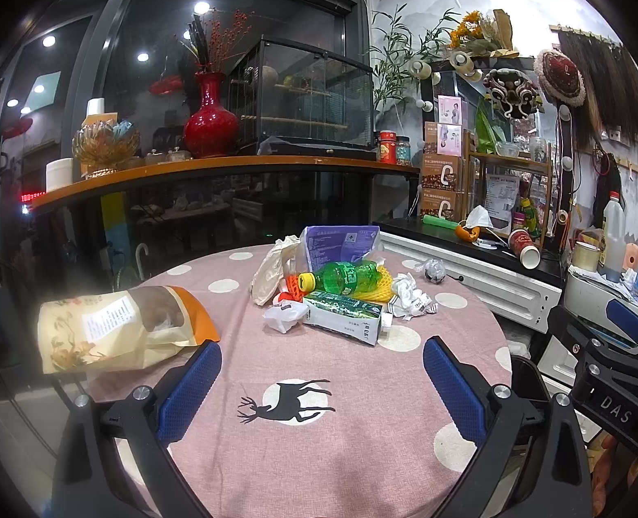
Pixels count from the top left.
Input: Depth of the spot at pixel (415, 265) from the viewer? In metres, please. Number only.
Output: 0.64
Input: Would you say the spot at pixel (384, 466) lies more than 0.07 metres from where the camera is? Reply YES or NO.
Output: YES.
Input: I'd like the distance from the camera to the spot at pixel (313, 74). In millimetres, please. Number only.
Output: 864
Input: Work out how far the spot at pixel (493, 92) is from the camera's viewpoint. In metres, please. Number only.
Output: 0.65
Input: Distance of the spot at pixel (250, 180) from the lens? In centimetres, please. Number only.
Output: 220
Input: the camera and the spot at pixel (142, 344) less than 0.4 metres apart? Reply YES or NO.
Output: YES.
